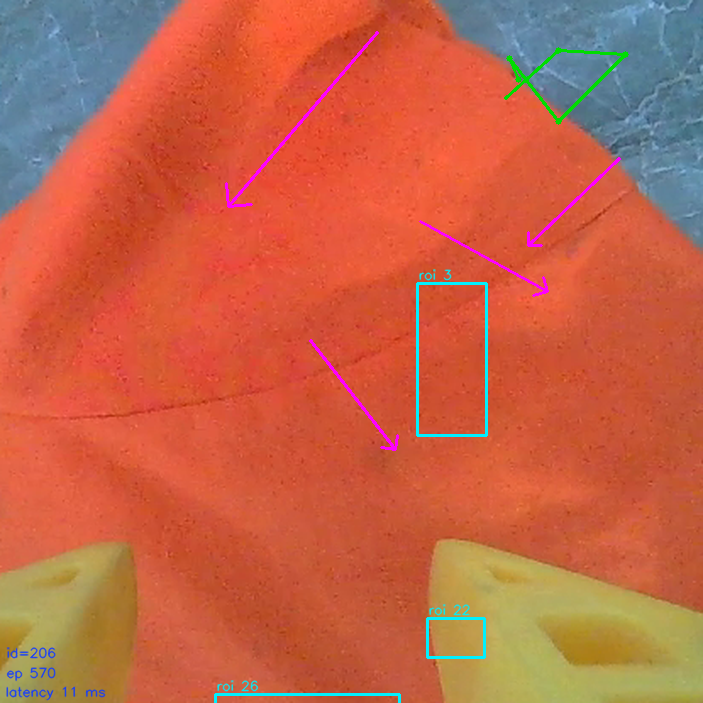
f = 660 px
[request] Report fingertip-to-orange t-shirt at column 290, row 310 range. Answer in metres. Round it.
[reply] 0.07 m
